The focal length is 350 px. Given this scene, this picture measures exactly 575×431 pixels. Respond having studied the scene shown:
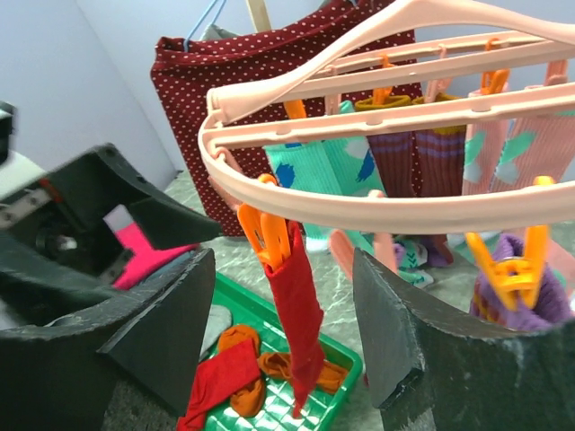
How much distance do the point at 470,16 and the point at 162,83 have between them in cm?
44.7

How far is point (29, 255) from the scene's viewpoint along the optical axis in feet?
0.661

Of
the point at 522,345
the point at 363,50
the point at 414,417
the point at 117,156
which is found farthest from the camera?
the point at 363,50

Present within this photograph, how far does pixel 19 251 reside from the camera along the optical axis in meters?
0.200

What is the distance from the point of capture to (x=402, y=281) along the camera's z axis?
10.6 cm

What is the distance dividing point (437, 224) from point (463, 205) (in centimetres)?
1.2

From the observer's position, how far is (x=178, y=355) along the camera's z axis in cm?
10.4

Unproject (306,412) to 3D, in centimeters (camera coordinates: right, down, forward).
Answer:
(1.7, 27.7, 48.7)

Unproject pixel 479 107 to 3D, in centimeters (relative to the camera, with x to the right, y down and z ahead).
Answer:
(10.1, -5.8, 19.0)

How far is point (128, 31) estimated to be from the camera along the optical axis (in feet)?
2.683

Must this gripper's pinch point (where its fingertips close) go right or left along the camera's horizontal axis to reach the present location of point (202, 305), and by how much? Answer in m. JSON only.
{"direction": "left", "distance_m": 0.029}

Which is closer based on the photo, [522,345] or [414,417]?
[522,345]

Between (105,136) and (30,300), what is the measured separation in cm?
80.7

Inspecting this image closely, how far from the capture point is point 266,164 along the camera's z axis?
608mm

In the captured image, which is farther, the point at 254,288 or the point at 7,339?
the point at 254,288

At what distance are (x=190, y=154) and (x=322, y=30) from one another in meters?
0.307

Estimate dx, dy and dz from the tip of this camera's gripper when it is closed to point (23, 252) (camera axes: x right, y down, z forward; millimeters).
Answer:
(-151, 4, 51)

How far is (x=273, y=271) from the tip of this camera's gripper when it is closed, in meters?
0.058

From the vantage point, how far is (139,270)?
2.384ft

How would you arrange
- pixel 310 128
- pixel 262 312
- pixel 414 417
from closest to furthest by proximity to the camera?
pixel 414 417
pixel 310 128
pixel 262 312

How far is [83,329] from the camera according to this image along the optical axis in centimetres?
6.6

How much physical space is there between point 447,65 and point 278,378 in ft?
1.538

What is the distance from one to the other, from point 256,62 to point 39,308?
41.7 centimetres

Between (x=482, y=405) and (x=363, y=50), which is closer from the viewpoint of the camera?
(x=482, y=405)

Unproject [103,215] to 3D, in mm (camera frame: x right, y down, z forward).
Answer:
(-152, 2, 278)

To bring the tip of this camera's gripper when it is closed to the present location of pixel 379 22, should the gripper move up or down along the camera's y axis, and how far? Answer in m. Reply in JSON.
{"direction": "up", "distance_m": 0.142}

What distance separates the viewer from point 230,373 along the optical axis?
0.546 meters
